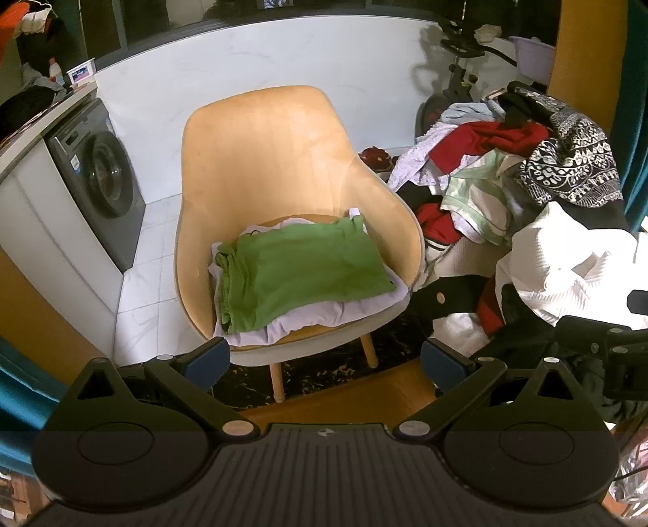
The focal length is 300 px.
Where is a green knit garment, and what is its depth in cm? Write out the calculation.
Position in the image: (275, 271)
Edge pixels: (219, 290), (375, 246)
Apparent span = sqrt((375 - 219)**2 + (290 - 246)**2) = 162 px
Actual span ~ 36.6 cm
Distance from the camera = focal length * actual span / apparent span = 300 * 36.6 / 162 = 67.8 cm
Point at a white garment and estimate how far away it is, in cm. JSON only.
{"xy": [563, 268], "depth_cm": 33.6}
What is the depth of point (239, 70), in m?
1.37
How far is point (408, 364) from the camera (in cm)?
100.1
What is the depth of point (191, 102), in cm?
141.3
